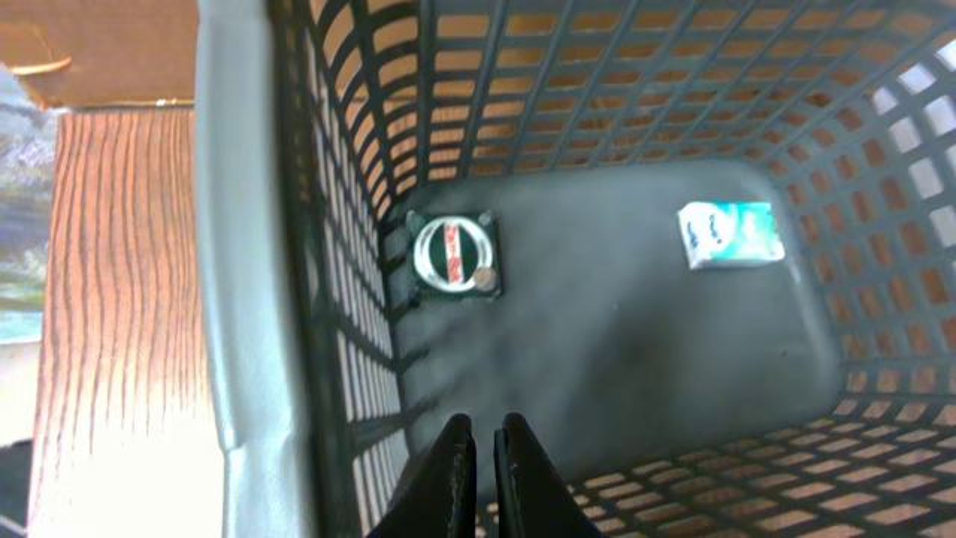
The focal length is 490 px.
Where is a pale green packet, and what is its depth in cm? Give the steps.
Pixel: (728, 229)
Endpoints: (682, 236), (775, 230)
Size in pixels = sqrt((775 - 682)**2 + (236 - 230)**2) = 93 px
Physical size ~ 7.8 cm
Distance = focal length * physical size / size in pixels = 490 * 7.8 / 93 = 41.1 cm
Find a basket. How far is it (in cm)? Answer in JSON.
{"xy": [386, 106], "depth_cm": 25.8}
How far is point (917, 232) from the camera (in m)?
0.306
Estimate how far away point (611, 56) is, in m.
0.269
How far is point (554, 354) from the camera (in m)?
0.353
